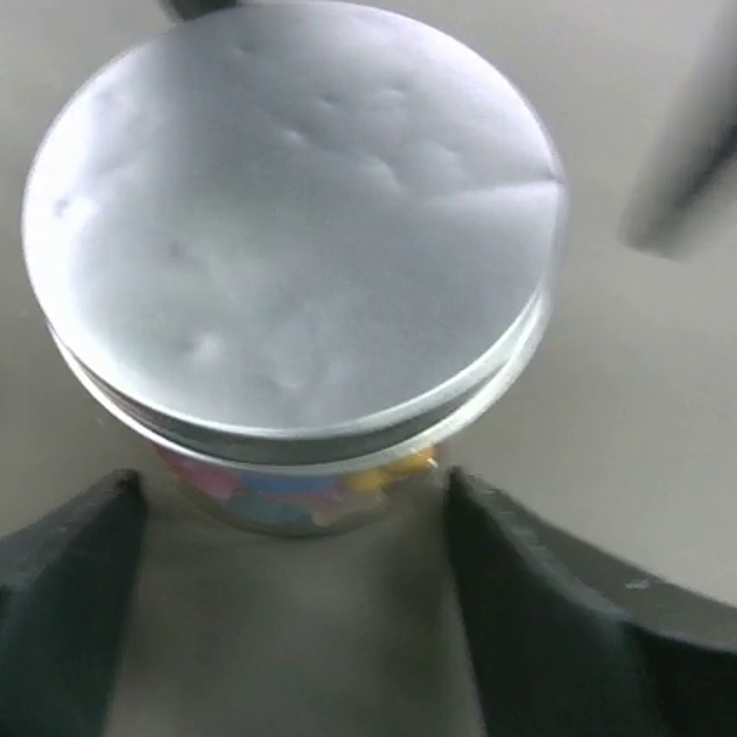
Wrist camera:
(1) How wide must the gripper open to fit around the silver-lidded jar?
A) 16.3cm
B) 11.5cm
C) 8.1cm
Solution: C
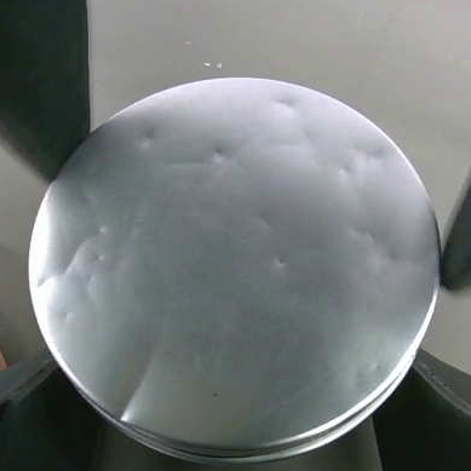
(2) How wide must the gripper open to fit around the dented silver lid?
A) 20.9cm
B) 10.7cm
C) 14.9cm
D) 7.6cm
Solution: D
